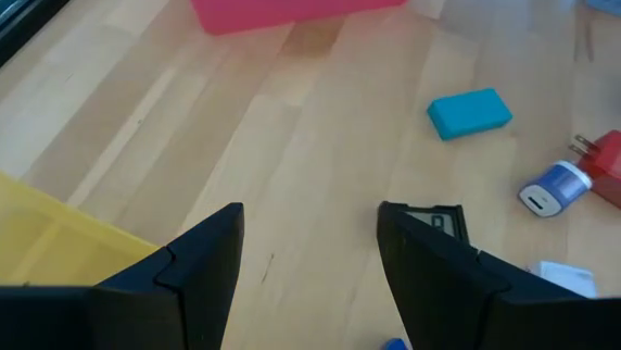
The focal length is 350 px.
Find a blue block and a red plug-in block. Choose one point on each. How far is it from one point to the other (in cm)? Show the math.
Blue block: pixel (470, 112), depth ≈ 30.7 cm
Red plug-in block: pixel (600, 152), depth ≈ 28.2 cm
Offset across the image ≈ 9.9 cm
Depth offset = 30.7 - 28.2 = 2.5 cm
Total distance = √(offset across the image² + depth offset²) = √(9.9² + 2.5²) = 10.2 cm
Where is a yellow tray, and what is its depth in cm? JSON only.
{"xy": [9, 237], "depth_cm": 26.3}
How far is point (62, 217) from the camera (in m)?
0.271
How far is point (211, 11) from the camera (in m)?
0.333
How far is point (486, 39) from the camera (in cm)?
37.0
